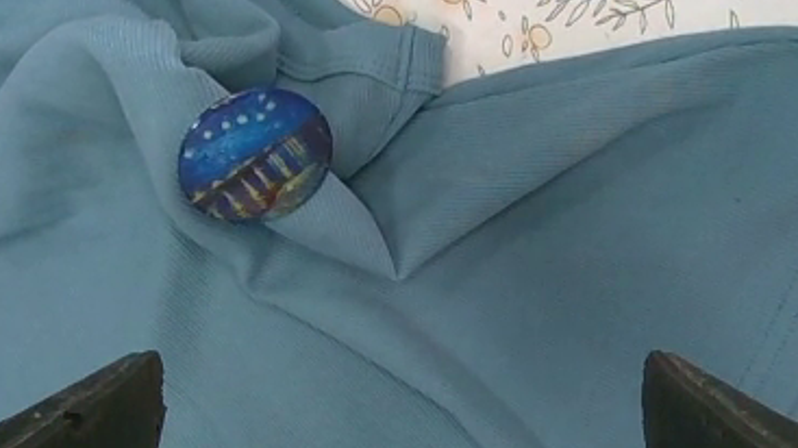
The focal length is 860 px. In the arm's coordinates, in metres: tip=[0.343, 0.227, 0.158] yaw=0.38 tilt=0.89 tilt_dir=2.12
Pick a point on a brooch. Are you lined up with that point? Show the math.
Brooch: at (255, 155)
Where the gripper would land, going straight down: (489, 318)
Gap right in the image ≈ -0.056 m
Gap up in the image ≈ 0.048 m
Image right, in the arm's axes = (cos(yaw), sin(yaw)) = (cos(0.38), sin(0.38)) = (0.929, 0.371)
Image up, in the arm's axes = (-sin(yaw), cos(yaw)) = (-0.371, 0.929)
Move = gap right × image right + gap up × image up = -0.056 × (0.929, 0.371) + 0.048 × (-0.371, 0.929) = (-0.070, 0.024) m
Target = tip + move = (0.343, 0.227) + (-0.070, 0.024) = (0.273, 0.251) m
Length of the move = √((-0.070)² + 0.024²) = 0.074 m
Lined up (within 0.02 m)? 0.074 ≥ 0.02, so no
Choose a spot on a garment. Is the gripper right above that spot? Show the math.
Garment: at (581, 233)
Where the gripper would land, going straight down: (489, 318)
Gap right in the image ≈ 0.031 m
Gap up in the image ≈ 0.029 m
Image right, in the arm's axes = (cos(yaw), sin(yaw)) = (cos(0.38), sin(0.38)) = (0.929, 0.371)
Image up, in the arm's axes = (-sin(yaw), cos(yaw)) = (-0.371, 0.929)
Move = gap right × image right + gap up × image up = 0.031 × (0.929, 0.371) + 0.029 × (-0.371, 0.929) = (0.018, 0.038) m
Target = tip + move = (0.343, 0.227) + (0.018, 0.038) = (0.361, 0.265) m
Length of the move = √(0.018² + 0.038²) = 0.042 m
Lined up (within 0.02 m)? 0.042 ≥ 0.02, so no
